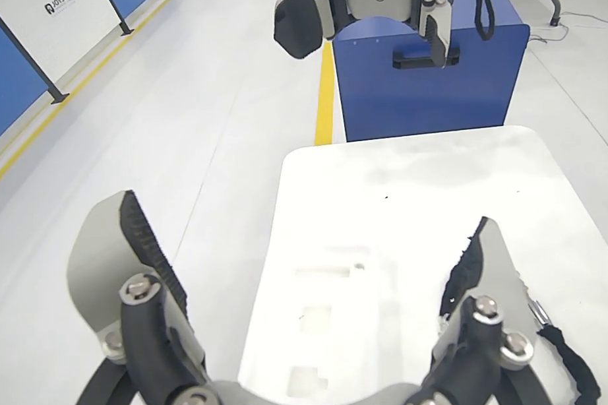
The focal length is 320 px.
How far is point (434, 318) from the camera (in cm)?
48.8
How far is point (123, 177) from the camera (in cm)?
189.1
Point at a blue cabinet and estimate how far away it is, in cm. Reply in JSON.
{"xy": [432, 100], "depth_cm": 75.5}
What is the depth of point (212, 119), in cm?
211.3
